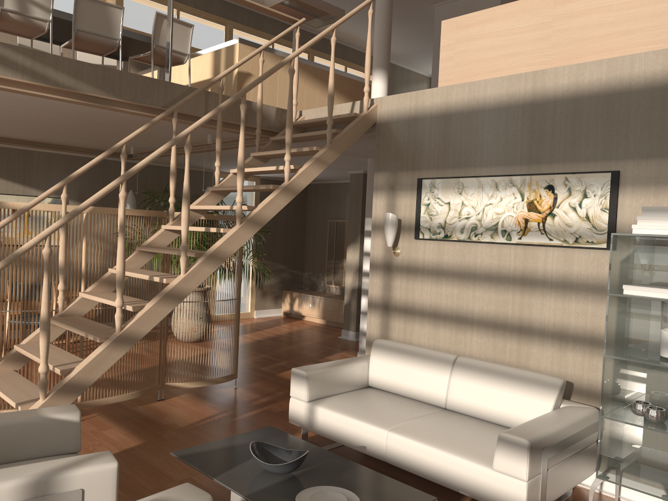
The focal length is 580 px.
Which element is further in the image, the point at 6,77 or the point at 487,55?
the point at 487,55

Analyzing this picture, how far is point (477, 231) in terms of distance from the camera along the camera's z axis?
4.24 metres

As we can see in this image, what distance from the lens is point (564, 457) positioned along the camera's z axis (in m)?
3.09

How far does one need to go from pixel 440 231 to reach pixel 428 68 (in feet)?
28.9

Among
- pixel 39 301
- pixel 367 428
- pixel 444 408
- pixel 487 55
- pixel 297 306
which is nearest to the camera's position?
pixel 367 428

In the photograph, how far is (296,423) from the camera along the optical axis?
13.1 ft

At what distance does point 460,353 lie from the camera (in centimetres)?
435

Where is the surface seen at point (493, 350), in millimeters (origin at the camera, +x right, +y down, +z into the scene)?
(1146, 719, 4156)

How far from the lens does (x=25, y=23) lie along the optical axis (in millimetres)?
4820

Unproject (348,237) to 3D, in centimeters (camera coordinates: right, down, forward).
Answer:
(21, -19, 831)

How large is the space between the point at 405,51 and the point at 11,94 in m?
8.32

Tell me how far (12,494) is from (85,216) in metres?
2.61

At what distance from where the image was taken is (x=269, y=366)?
6453 millimetres

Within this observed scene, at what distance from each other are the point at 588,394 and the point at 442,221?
1.59m

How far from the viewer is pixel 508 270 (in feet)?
13.4

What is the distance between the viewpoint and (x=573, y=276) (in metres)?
3.76

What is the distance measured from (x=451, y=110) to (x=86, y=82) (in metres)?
2.74

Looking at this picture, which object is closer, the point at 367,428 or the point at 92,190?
the point at 367,428

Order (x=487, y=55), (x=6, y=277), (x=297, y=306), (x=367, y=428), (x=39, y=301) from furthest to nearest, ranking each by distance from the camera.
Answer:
(x=297, y=306) → (x=39, y=301) → (x=487, y=55) → (x=6, y=277) → (x=367, y=428)

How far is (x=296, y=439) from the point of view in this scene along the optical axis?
343cm

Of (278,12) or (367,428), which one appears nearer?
(367,428)

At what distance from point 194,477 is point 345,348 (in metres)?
4.24

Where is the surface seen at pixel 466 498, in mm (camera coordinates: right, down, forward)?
(784, 1466, 3418)
